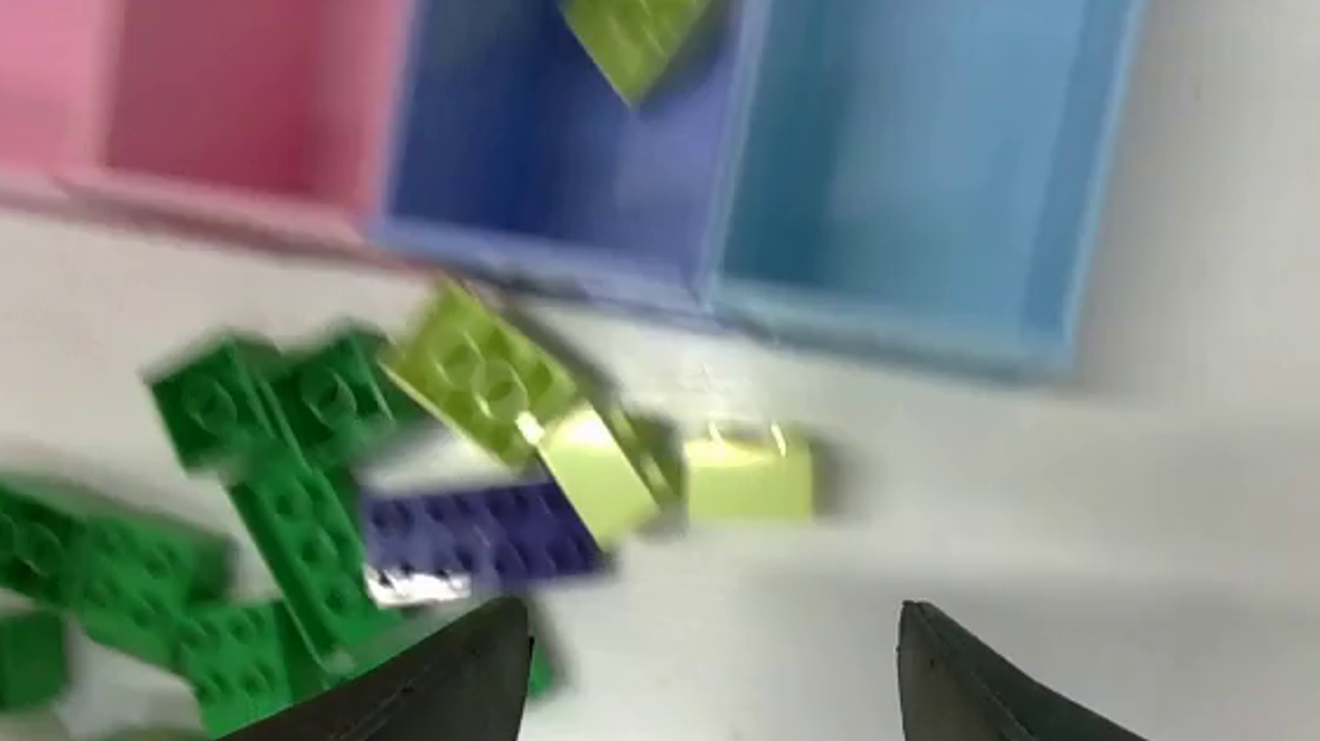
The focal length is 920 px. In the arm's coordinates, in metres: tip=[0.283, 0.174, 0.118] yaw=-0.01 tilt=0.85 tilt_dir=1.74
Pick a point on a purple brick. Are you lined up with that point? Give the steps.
Purple brick: pixel (486, 535)
Spot straight below the gripper: (804, 560)
Offset right in the picture: about -0.085 m
Offset up in the picture: about 0.006 m
Picture right, in the arm's axes = (cos(yaw), sin(yaw)) = (cos(-0.01), sin(-0.01)) = (1.000, -0.010)
Picture up, in the arm's axes = (-sin(yaw), cos(yaw)) = (0.010, 1.000)
Move = offset right * picture right + offset up * picture up = -0.085 * (1.000, -0.010) + 0.006 * (0.010, 1.000) = (-0.085, 0.007) m
Goal = tip + move = (0.283, 0.174) + (-0.085, 0.007) = (0.198, 0.181) m
Distance to move = sqrt((-0.085)^2 + 0.007^2) = 0.085 m
Lined up (within 0.02 m)? 0.085 >= 0.02, so no
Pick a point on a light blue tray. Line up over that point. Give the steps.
Light blue tray: pixel (913, 141)
Spot straight below the gripper: (804, 560)
Offset right in the picture: about 0.029 m
Offset up in the picture: about 0.112 m
Picture right, in the arm's axes = (cos(yaw), sin(yaw)) = (cos(-0.01), sin(-0.01)) = (1.000, -0.010)
Picture up, in the arm's axes = (-sin(yaw), cos(yaw)) = (0.010, 1.000)
Move = offset right * picture right + offset up * picture up = 0.029 * (1.000, -0.010) + 0.112 * (0.010, 1.000) = (0.030, 0.112) m
Goal = tip + move = (0.283, 0.174) + (0.030, 0.112) = (0.313, 0.286) m
Distance to move = sqrt(0.030^2 + 0.112^2) = 0.116 m
Lined up before moving (within 0.02 m)? 0.116 >= 0.02, so no
